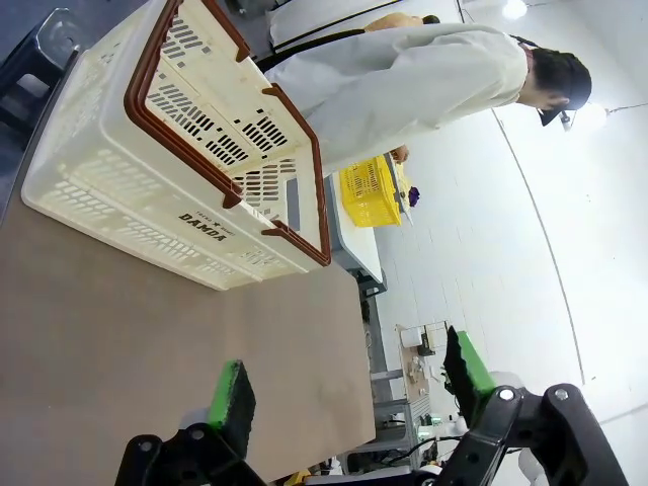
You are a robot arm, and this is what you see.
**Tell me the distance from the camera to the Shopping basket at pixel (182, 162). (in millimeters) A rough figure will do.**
Maybe 288 mm.

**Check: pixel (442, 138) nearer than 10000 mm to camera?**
Yes.

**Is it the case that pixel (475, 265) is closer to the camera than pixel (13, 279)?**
No.

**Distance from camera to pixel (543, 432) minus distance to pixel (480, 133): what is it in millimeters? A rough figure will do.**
Approximately -4557 mm.

